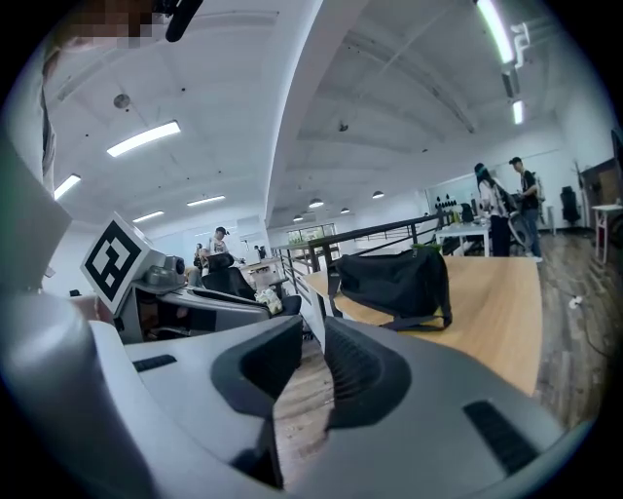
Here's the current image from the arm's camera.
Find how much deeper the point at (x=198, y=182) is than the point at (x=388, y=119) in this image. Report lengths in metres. About 1.0 metres
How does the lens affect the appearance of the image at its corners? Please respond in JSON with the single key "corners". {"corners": "dark, with a rounded fisheye border"}
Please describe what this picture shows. The picture is a wide-angle view past a grey gripper with black ridged pads, showing a bright white room with a black bag on a wooden surface, a black-and-white square marker on the left and several people in the background.
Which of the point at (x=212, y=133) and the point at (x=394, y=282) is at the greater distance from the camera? The point at (x=212, y=133)
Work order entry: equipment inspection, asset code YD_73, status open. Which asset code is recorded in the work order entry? The recorded asset code is YD_73.
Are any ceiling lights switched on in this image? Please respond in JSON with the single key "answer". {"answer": "yes"}
